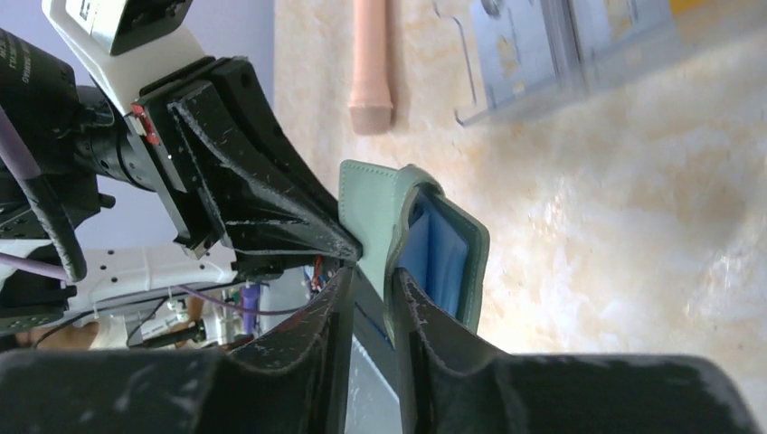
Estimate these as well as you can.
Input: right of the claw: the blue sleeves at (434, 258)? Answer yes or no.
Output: yes
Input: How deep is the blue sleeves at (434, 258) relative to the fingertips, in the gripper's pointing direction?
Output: roughly 0.4in
